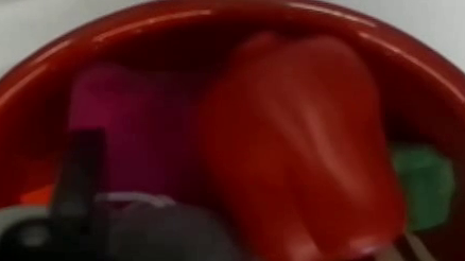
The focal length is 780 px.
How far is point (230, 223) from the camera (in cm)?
17.2
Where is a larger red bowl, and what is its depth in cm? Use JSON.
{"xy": [178, 33], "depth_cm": 18.3}
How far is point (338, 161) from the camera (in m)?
0.157
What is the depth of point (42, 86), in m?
0.181
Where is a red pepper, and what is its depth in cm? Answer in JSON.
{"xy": [292, 128], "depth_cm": 15.7}
